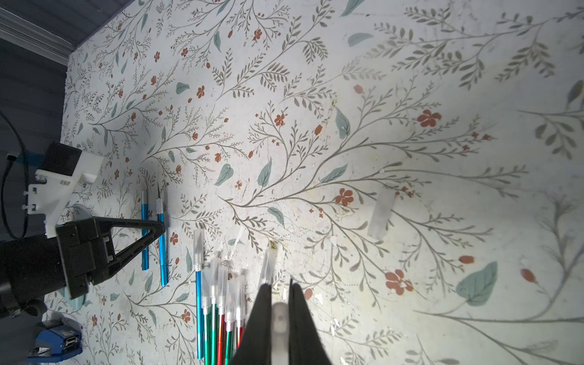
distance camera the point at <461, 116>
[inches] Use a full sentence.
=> The depth of the point at <461, 116> is 6.2 in.
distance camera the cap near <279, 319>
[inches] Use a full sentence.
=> The depth of the cap near <279, 319> is 2.9 in.
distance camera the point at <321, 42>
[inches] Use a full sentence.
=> The depth of the point at <321, 42> is 8.5 in.
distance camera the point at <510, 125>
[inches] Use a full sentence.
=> The depth of the point at <510, 125> is 5.7 in.
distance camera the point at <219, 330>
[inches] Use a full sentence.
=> The depth of the point at <219, 330> is 9.2 in.
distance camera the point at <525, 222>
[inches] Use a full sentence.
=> The depth of the point at <525, 222> is 5.4 in.
